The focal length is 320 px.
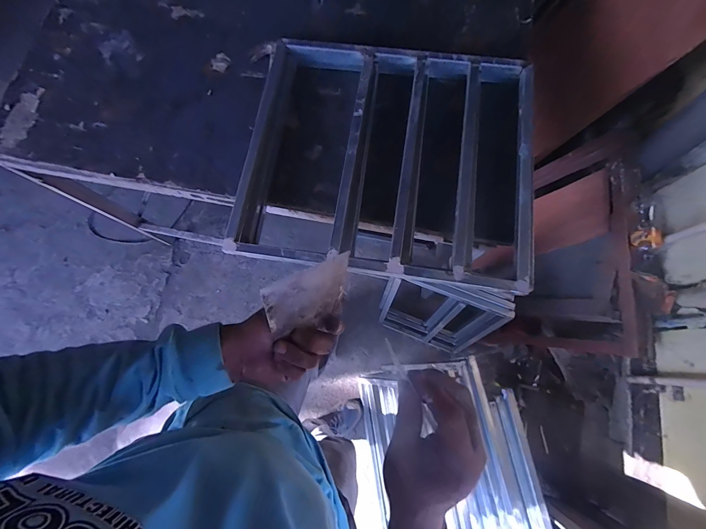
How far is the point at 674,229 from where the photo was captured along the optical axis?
0.756m

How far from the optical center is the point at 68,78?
0.767 metres

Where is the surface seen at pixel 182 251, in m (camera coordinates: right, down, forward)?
(-0.784, -0.062, 1.460)

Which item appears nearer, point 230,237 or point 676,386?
point 230,237

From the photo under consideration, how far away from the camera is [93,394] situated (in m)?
0.302

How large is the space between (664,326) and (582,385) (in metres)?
0.343

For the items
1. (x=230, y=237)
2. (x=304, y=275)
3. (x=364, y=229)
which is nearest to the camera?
(x=304, y=275)

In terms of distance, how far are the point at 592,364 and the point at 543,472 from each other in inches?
15.80

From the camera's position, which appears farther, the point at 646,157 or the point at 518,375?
the point at 518,375

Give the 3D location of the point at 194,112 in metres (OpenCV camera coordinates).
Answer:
(-0.366, -0.351, 0.731)

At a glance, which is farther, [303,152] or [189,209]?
[189,209]

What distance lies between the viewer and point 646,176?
2.880ft

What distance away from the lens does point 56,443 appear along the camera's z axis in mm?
296

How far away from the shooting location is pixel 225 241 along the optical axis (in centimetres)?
59.7

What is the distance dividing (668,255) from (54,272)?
2.282 meters

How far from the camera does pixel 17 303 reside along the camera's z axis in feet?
4.902

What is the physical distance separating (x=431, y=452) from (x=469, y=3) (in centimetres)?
96.9

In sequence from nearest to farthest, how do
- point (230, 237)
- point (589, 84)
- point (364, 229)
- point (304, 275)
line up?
point (304, 275) < point (230, 237) < point (364, 229) < point (589, 84)

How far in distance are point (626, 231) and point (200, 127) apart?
1081 millimetres

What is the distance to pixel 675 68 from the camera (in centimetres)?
90.0

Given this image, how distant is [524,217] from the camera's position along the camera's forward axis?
0.591 metres

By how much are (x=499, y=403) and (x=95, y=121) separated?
117.0cm

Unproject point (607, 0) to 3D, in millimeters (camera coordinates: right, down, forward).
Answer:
(597, -619, 744)
